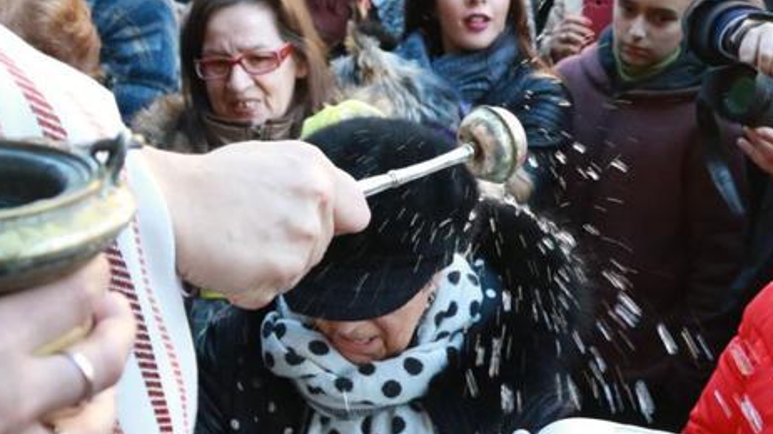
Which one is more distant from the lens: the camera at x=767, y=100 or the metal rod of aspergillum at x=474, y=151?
The camera
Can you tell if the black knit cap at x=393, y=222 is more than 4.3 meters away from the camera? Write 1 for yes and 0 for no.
0
